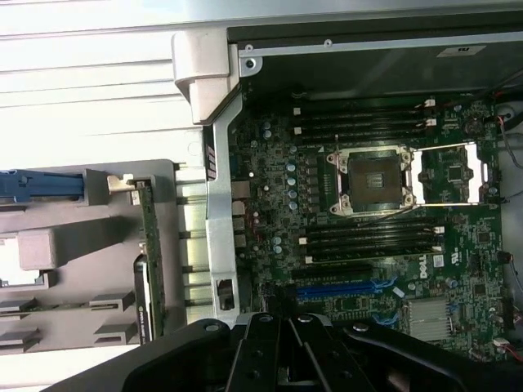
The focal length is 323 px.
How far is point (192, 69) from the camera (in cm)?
19.9
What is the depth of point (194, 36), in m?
0.198
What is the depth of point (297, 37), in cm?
20.0
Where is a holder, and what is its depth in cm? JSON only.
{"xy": [106, 237], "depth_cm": 32.6}
